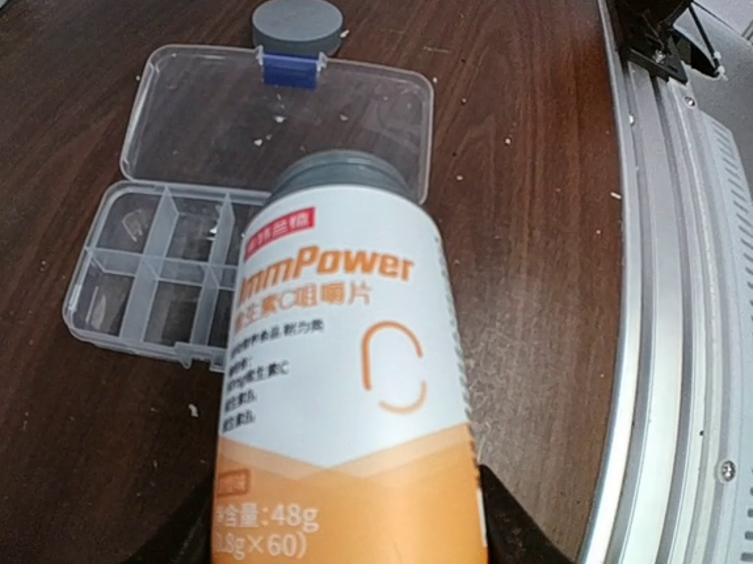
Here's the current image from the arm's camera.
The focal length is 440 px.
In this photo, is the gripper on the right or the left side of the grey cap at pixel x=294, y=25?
right
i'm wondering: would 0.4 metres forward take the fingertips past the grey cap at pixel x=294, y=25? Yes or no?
Yes
